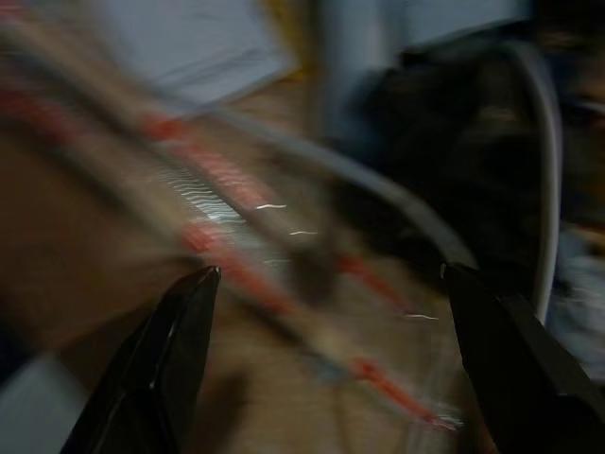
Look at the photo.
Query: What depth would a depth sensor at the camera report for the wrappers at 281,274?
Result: 14.5 cm
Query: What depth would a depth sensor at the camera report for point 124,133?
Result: 11.6 cm
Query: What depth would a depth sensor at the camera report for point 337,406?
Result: 15.6 cm
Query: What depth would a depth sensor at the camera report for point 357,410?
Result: 16.1 cm
